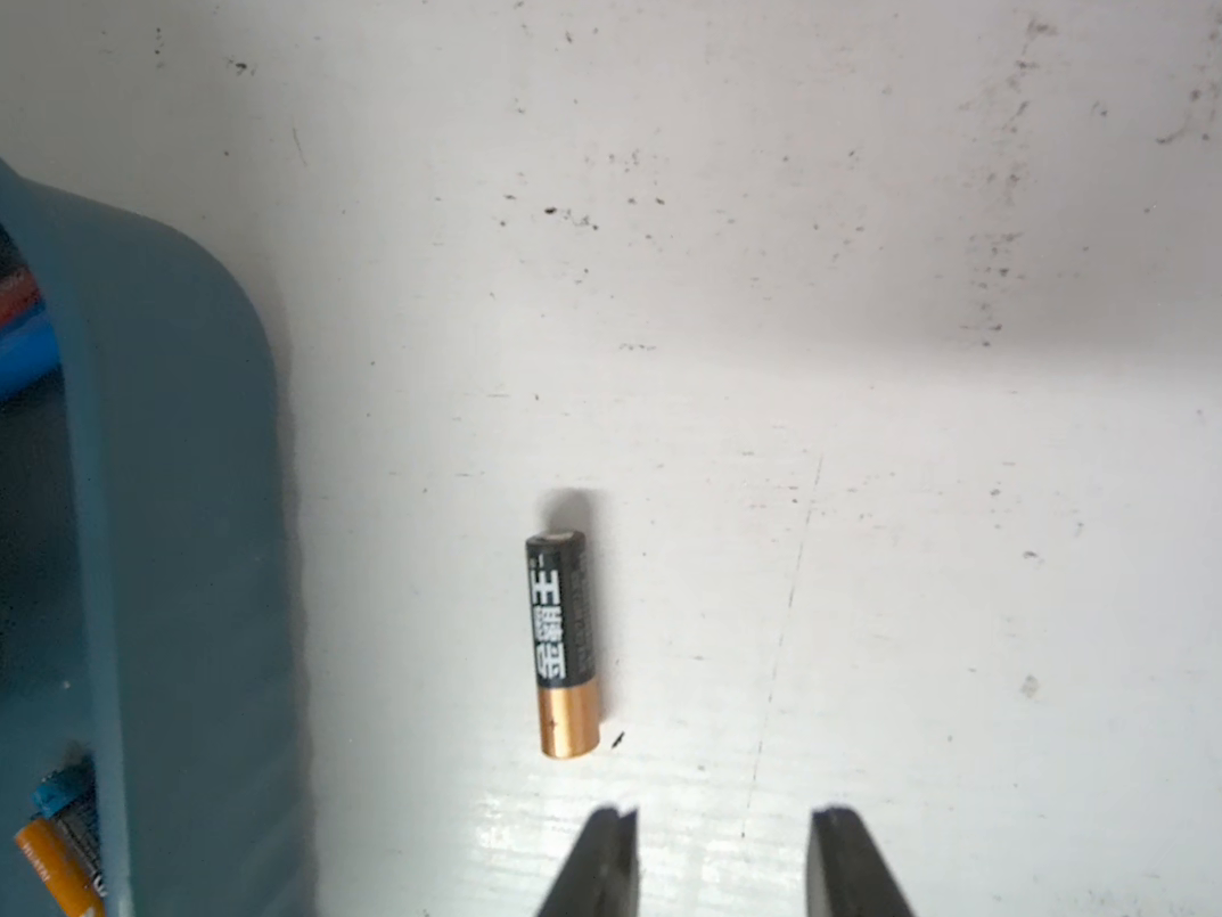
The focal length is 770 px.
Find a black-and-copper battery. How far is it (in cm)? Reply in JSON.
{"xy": [568, 696], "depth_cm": 17.7}
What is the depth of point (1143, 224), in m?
0.169
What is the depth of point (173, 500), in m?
0.147
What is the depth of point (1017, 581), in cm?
17.7
